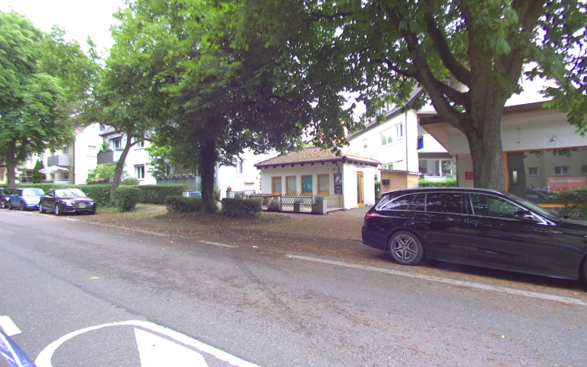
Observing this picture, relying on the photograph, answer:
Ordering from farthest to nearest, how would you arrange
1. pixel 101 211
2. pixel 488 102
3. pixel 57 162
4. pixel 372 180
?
pixel 57 162 → pixel 372 180 → pixel 101 211 → pixel 488 102

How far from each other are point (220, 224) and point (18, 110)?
26.6 m

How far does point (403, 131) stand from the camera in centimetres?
2510

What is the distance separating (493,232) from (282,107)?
10.9 metres

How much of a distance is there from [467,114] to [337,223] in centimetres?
605

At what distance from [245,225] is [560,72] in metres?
9.68

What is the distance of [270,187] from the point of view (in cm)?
2217

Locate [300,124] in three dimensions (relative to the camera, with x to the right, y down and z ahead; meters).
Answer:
(0.31, -2.67, 15.88)

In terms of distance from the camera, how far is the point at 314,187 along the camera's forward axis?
20175mm

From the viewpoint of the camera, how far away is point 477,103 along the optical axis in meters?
8.37

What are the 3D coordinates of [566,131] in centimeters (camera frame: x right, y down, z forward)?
(898, -167, 1159)

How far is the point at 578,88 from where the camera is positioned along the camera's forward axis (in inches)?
315

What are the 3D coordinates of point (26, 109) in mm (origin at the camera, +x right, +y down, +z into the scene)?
(-22560, -6111, 28218)

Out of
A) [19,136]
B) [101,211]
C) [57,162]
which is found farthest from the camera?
[57,162]

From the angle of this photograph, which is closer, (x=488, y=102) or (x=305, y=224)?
(x=488, y=102)

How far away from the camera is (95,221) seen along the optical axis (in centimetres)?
1491

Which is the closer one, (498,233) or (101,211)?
(498,233)

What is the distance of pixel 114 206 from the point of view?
19.5m

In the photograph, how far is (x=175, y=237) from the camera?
989 cm

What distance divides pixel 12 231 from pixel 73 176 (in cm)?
3294

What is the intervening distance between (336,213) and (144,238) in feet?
32.9

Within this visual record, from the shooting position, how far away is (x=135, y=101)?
11.7 m

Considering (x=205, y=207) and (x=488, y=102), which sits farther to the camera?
(x=205, y=207)
